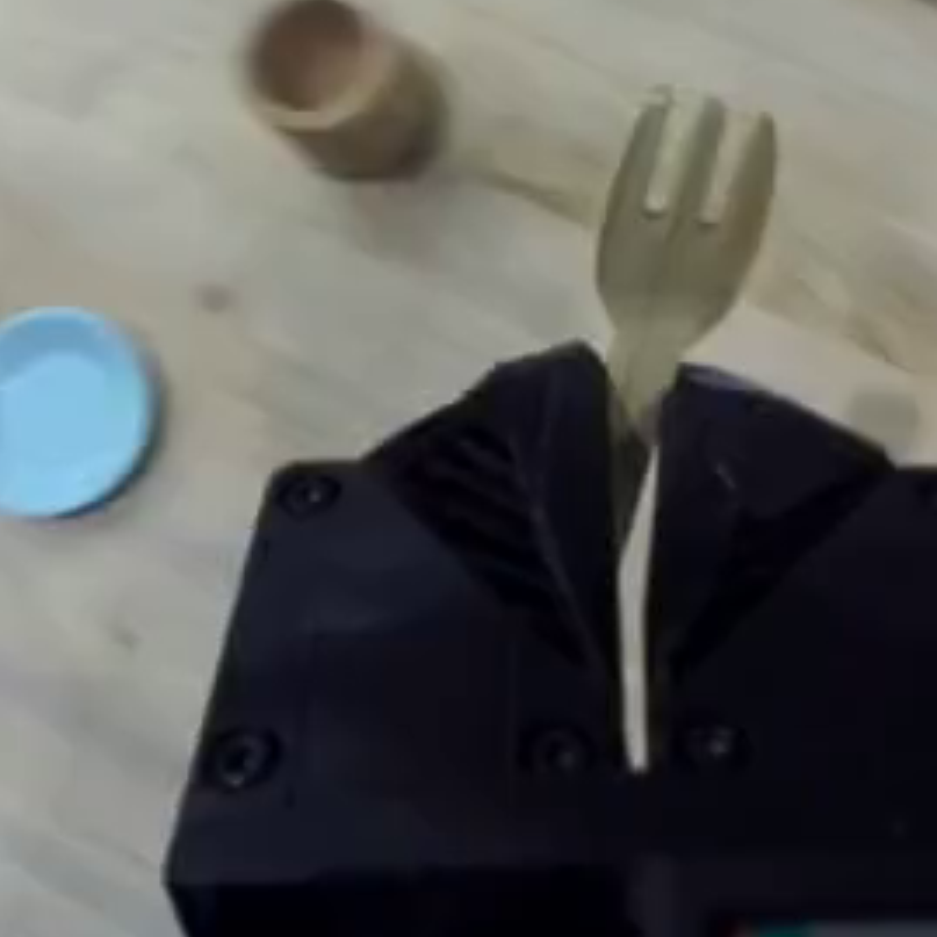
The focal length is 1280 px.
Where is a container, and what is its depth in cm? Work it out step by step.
Location: (339, 81)
Endpoints: (255, 23), (431, 154)
Apparent size = √((431 − 255)² + (154 − 23)²) = 219 px
True size ≈ 8.1 cm
Depth = focal length × true size ÷ apparent size = 1280 × 8.1 ÷ 219 = 47.3 cm
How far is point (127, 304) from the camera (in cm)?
49.7
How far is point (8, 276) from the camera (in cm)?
50.4
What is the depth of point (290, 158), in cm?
50.5
